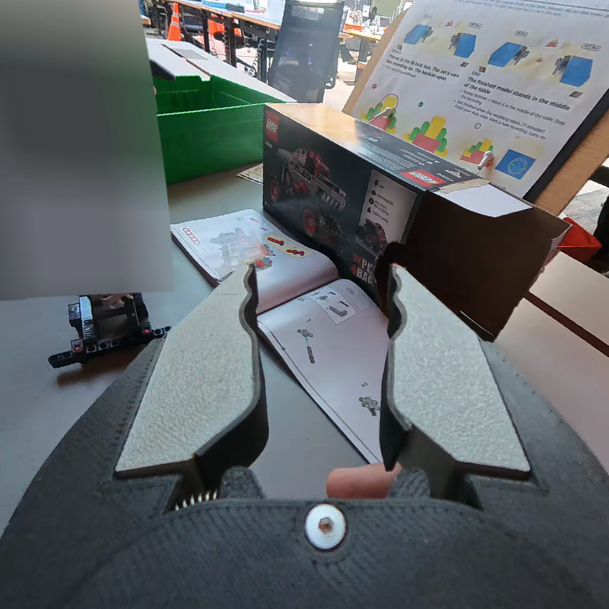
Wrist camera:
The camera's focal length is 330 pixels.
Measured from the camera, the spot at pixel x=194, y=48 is 1.63 meters away.
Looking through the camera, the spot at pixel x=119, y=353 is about 0.29 meters away.
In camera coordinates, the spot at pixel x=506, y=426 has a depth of 0.07 meters.
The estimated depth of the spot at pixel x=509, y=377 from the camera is 0.08 meters.
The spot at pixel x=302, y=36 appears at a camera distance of 1.59 meters.
